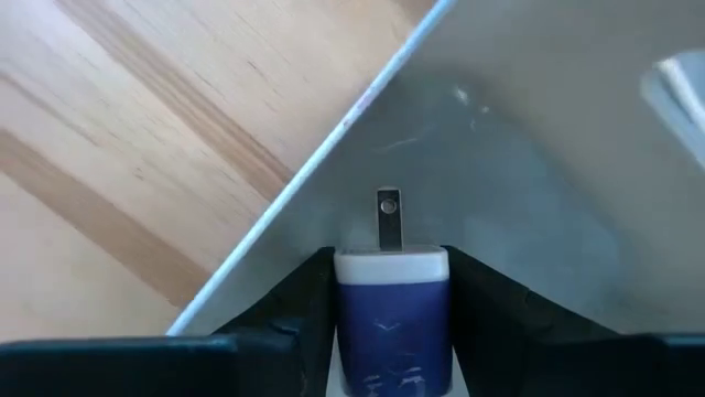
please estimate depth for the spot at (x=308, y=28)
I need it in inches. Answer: Estimated at 4.5 inches.
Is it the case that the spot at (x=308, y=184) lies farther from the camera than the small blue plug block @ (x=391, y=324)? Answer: Yep
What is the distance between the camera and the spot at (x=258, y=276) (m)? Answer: Its depth is about 0.120 metres.
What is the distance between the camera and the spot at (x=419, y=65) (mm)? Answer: I'd estimate 122 millimetres.
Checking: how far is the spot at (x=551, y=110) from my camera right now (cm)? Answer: About 12.9 centimetres.
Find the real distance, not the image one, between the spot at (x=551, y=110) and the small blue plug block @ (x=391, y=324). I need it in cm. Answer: Close to 9.9 centimetres.
